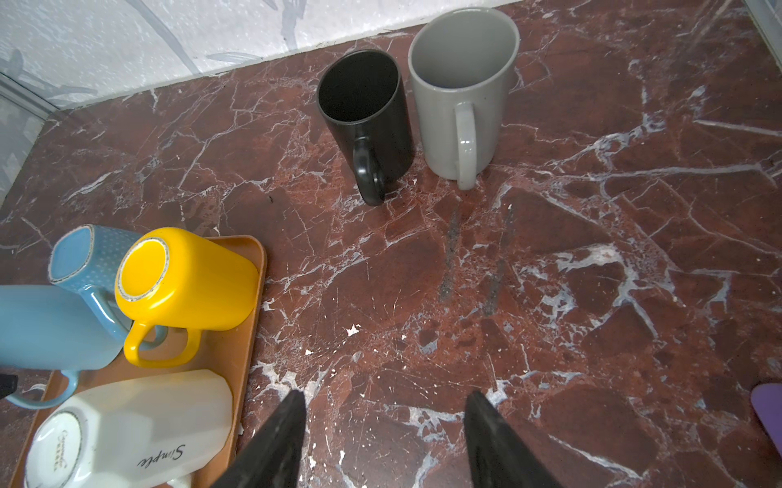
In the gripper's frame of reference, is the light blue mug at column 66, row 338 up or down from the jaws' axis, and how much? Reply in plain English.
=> The up/down move of the end effector in its own frame that lines it up with the light blue mug at column 66, row 338 is 0.124 m down.
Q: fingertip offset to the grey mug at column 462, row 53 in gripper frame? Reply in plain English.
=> Estimate: 0.076 m to the right, 0.121 m up and 0.224 m forward.
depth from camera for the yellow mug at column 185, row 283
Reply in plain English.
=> I'd estimate 0.231 m.
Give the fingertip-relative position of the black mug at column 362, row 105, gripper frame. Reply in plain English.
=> 0.016 m to the left, 0.081 m up and 0.266 m forward from the fingertips.
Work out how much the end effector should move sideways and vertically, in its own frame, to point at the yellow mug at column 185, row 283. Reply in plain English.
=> The alignment correction needed for the yellow mug at column 185, row 283 in gripper coordinates is 0.161 m to the left and 0.043 m down.
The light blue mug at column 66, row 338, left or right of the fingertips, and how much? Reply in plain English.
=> Roughly 0.330 m to the left.
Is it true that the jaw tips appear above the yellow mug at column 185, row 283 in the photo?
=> No.
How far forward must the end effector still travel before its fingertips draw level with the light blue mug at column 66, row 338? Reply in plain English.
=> Approx. 0.160 m.
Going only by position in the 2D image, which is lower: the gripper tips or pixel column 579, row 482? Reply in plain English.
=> In the 2D image, pixel column 579, row 482 appears lower than the gripper tips.
